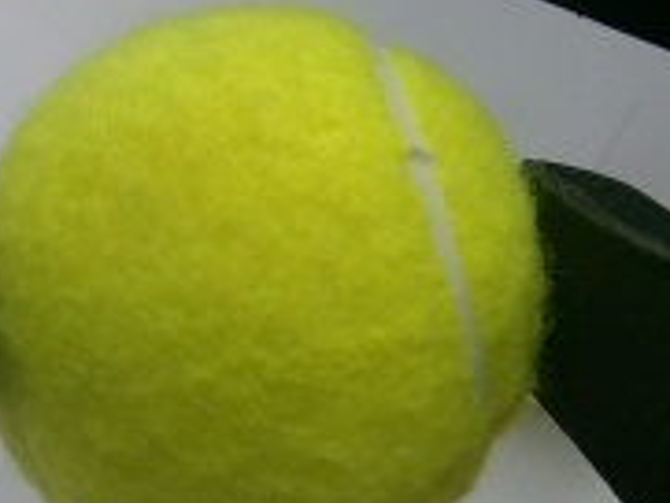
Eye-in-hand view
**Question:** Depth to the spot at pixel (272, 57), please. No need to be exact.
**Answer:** It's 0.07 m away.

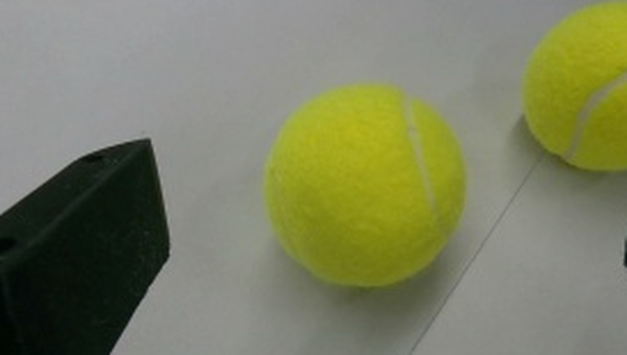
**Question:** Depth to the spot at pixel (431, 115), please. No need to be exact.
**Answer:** It's 0.15 m away.

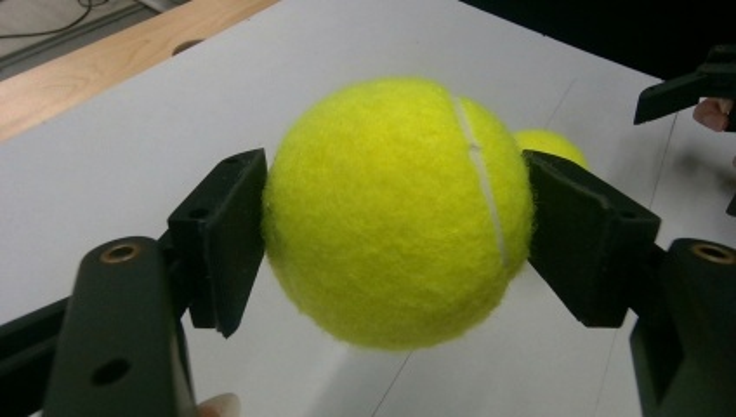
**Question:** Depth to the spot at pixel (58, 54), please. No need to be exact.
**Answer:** It's 1.37 m away.

